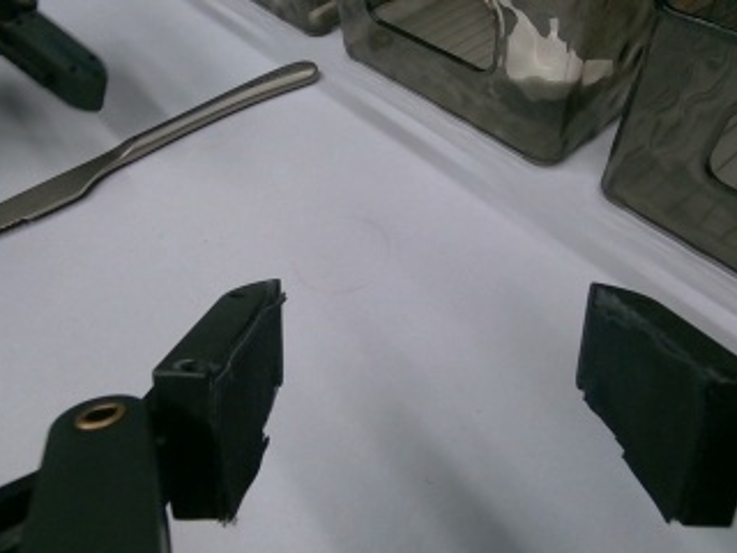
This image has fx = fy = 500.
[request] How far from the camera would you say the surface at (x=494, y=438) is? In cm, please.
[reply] 15.0 centimeters.
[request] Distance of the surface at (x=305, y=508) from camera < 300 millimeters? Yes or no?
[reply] Yes.
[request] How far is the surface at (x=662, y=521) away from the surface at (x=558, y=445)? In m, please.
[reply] 0.031 meters.
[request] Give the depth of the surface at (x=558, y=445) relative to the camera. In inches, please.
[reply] 5.8 inches.
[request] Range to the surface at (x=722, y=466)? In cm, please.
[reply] 6.7 centimeters.
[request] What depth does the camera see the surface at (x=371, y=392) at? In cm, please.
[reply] 16.4 centimeters.
